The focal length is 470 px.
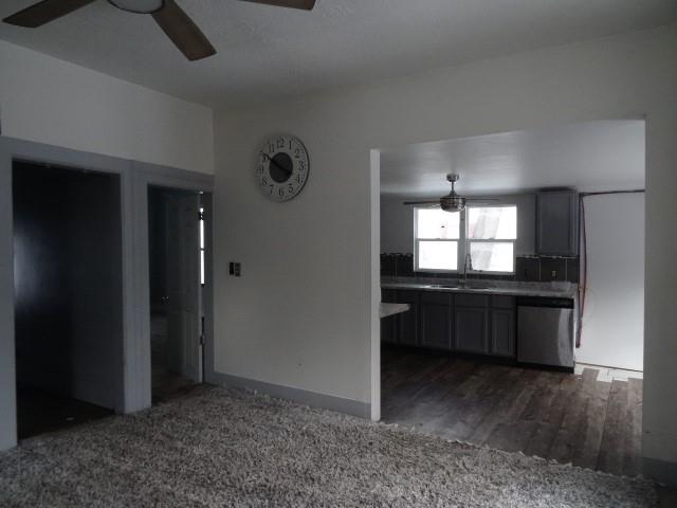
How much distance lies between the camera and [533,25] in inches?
96.2

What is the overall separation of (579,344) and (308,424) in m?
4.15

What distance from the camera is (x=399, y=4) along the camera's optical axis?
88.2 inches

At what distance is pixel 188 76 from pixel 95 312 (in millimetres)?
1919

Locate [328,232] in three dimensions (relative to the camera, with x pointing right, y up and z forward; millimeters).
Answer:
(-77, 166, 3562)

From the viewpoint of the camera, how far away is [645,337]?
8.25 feet

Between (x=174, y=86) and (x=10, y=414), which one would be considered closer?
(x=10, y=414)

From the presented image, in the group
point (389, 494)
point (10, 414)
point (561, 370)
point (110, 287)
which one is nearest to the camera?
point (389, 494)

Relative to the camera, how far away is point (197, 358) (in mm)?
4281

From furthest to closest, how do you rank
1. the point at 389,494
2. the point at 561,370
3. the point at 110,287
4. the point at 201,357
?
the point at 561,370, the point at 201,357, the point at 110,287, the point at 389,494

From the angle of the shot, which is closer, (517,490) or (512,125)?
(517,490)

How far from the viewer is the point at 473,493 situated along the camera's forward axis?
2367 mm

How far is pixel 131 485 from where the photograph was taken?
2.43m

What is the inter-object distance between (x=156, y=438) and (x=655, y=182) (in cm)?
330

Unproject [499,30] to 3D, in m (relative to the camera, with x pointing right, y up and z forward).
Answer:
(0.86, 1.20, 2.50)

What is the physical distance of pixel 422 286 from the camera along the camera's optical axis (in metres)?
6.24

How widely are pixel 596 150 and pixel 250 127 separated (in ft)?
9.12

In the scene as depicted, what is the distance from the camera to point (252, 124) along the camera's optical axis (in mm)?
3945

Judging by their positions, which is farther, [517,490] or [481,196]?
[481,196]

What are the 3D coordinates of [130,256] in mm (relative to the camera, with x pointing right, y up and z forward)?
(-1524, -19, 3420)

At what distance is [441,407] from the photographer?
3.85 metres

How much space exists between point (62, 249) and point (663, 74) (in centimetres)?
429

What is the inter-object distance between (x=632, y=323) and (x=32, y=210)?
647 cm
